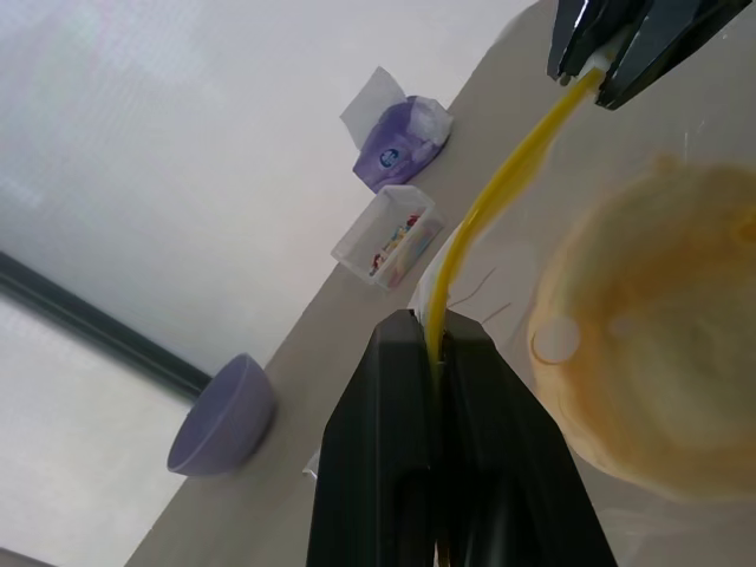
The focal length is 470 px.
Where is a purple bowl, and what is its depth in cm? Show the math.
Location: (225, 428)
Endpoints: (192, 475), (262, 370)
Apparent size = √((262 - 192)² + (475 - 370)²) = 126 px
Real size ≈ 11.9 cm
Distance from the camera = focal length × real size / apparent size = 470 × 11.9 / 126 = 44.4 cm
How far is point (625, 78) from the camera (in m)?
0.102
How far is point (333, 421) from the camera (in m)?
0.067
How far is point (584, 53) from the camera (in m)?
0.107
